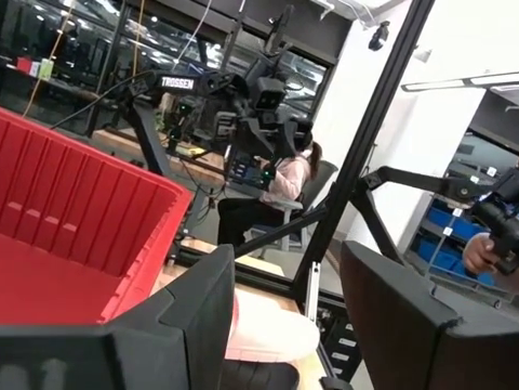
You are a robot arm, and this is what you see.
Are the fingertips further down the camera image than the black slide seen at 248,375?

no

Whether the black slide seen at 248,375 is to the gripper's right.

no

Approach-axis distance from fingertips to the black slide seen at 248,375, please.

27.1 centimeters

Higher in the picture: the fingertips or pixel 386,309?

the fingertips

